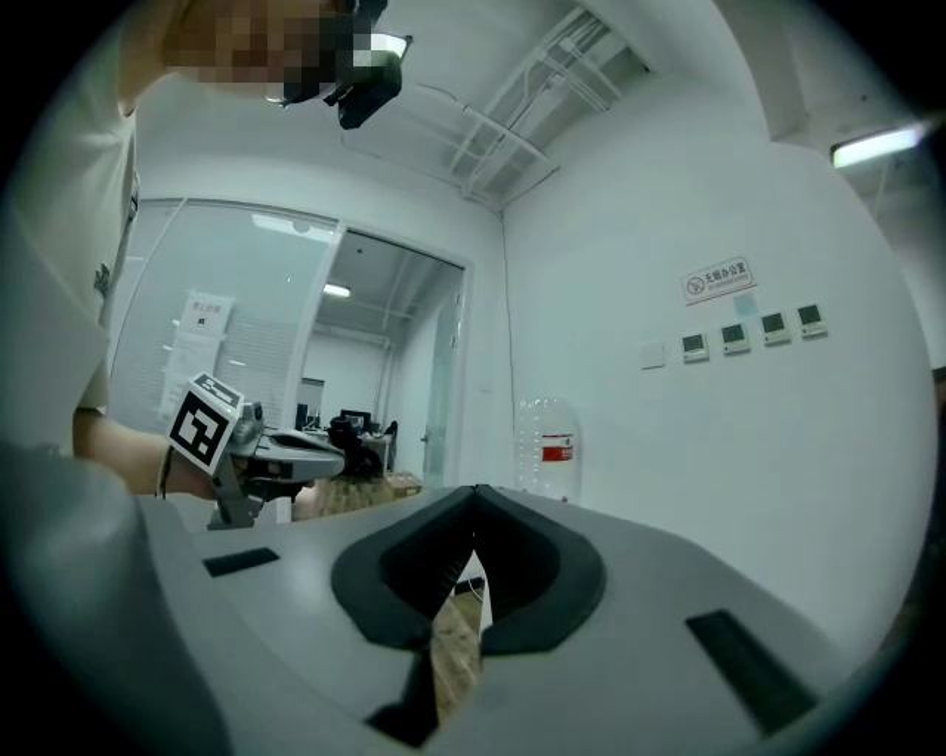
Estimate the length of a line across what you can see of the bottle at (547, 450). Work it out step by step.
True size: about 24.8 cm
Opposite edges: (516, 450), (577, 450)
Size in the image = 577 - 516 = 61 px
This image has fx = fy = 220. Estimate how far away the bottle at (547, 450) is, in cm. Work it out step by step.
Depth = focal length * true size / size in the image = 220 * 24.8 / 61 = 89.4 cm
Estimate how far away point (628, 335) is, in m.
0.789
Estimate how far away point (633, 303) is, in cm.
77.7
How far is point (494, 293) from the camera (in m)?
1.668
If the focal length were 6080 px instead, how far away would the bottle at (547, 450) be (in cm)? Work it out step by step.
Depth = focal length * true size / size in the image = 6080 * 24.8 / 61 = 2471.9 cm
